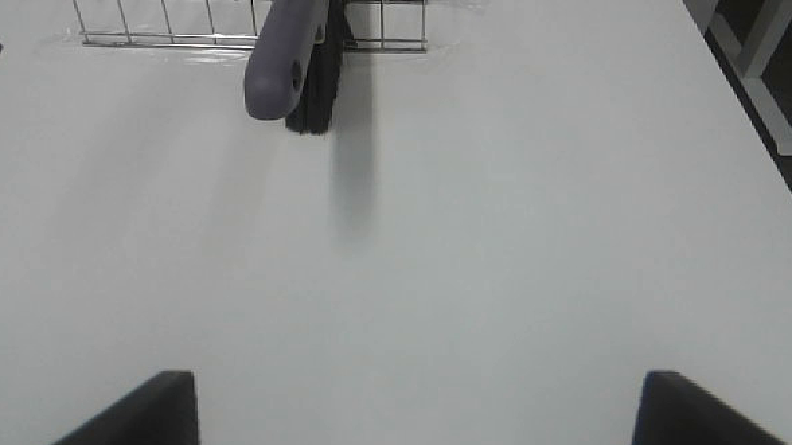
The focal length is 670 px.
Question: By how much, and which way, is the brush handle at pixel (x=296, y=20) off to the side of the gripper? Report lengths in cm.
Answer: left 6.5 centimetres

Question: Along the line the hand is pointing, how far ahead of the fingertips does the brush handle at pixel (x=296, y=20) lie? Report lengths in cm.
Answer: around 32.3 centimetres

